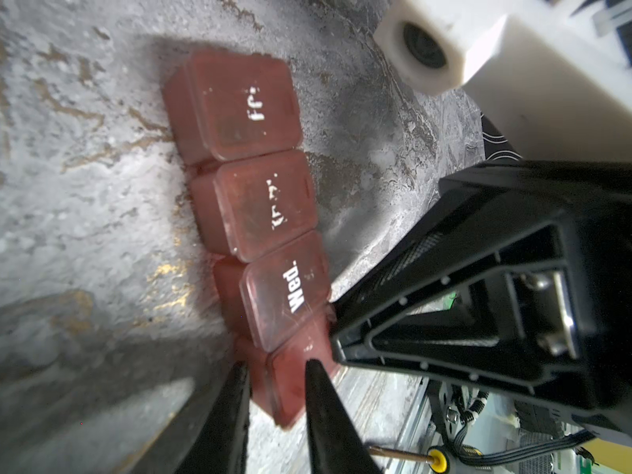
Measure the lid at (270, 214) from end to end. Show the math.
True size: about 2.7 cm
Endpoints: (258, 157), (277, 246)
Size in pixels = sqrt((277 - 258)^2 + (246 - 157)^2) = 91 px
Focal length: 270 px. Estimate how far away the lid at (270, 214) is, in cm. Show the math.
Depth = focal length * true size / size in pixels = 270 * 2.7 / 91 = 8.0 cm
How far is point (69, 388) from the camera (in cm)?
6.9
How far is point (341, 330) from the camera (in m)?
0.103
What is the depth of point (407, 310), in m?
0.095
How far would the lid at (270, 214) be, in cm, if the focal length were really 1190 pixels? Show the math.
Depth = focal length * true size / size in pixels = 1190 * 2.7 / 91 = 35.3 cm
